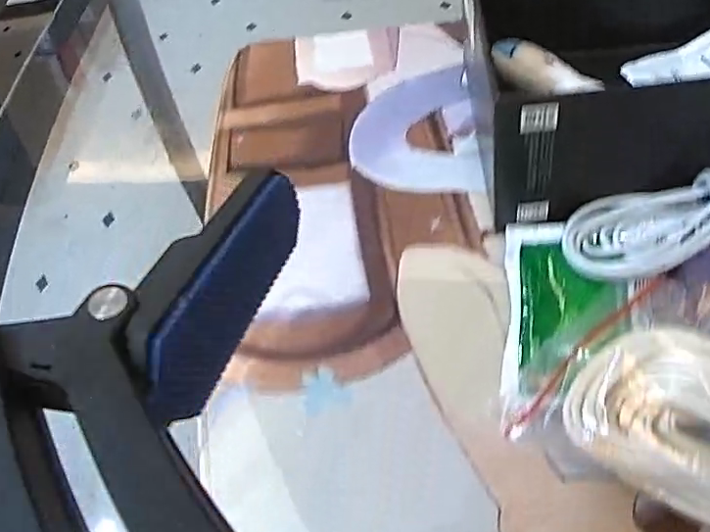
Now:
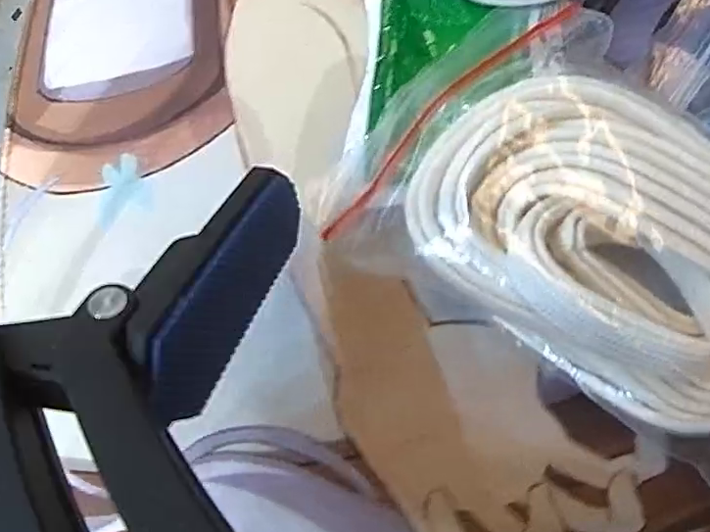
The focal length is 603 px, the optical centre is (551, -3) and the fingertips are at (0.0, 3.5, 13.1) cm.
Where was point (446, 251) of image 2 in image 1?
[591, 439]
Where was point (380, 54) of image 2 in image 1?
[521, 308]
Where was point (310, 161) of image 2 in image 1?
[477, 382]
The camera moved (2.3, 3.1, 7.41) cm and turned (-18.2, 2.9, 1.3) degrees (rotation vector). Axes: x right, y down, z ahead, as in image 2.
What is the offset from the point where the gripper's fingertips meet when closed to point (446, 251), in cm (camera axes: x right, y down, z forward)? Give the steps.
Match in image 1: (591, 439)
Lens distortion: too large to triangulate
Depth: about 9.9 cm
Right of the camera: about -1.9 cm
Down from the camera: about 4.5 cm
From the fingertips = (right, down, depth) - fingertips = (-1.9, 4.5, 9.9) - (0.0, 3.5, 13.1) = (-1.9, 1.0, -3.2) cm
Would the fingertips close on that exact spot? maybe
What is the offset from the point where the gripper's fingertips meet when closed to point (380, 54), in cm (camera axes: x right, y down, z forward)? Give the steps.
Match in image 1: (521, 308)
Lens distortion: significant, but it mostly cancels in the depth
Without the rotation = (521, 308) rotated by (18.2, -2.9, -1.3) degrees = (499, 95)
Disparity in x = 499 - 380 = 119 px
Pixels from centre = 499 - 551 = -52 px
Depth = (focal length * move right - pixels from centre * move ahead) / disparity = (603 * 2.3 - (-52) * 7.41) / 119 = (1386.9 - (-385.32)) / 119 = 1772.22 / 119 = 14.9 cm
Right of the camera: about -4.4 cm
Down from the camera: about 1.5 cm
From the fingertips = (right, down, depth) - fingertips = (-4.4, 1.5, 14.9) - (0.0, 3.5, 13.1) = (-4.4, -2.0, 1.8) cm
Would the fingertips close on that exact spot? no
